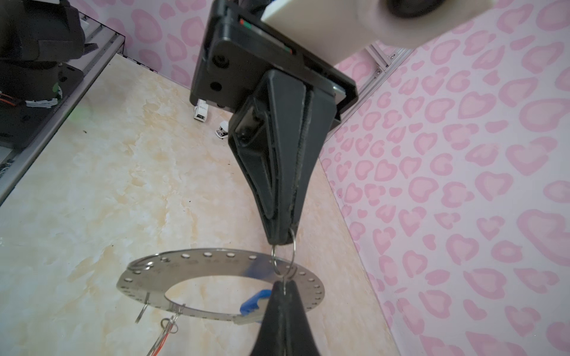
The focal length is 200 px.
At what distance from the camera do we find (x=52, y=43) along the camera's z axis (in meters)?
0.246

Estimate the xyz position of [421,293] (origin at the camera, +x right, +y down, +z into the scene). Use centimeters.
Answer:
(34.7, 27.1, 50.2)

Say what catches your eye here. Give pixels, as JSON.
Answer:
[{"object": "keyring", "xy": [185, 268]}]

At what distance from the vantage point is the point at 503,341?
38.5 centimetres

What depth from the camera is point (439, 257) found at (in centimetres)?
49.3

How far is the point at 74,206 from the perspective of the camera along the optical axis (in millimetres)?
265

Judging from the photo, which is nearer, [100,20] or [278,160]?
[278,160]

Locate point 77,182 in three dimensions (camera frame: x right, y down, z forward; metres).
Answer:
(-0.292, 0.005, 0.282)

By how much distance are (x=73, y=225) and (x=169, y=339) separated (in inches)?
7.15

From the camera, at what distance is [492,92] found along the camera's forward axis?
1.625 ft

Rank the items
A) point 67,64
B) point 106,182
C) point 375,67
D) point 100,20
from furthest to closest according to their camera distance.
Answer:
point 375,67, point 100,20, point 67,64, point 106,182

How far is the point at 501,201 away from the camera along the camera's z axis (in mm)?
437

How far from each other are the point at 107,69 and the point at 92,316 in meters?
0.458

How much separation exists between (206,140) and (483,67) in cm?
73.9

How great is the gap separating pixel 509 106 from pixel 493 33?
0.697ft

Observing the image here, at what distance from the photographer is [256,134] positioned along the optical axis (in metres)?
0.128

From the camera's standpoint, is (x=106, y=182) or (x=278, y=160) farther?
(x=106, y=182)

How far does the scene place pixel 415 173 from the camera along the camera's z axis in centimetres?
58.2
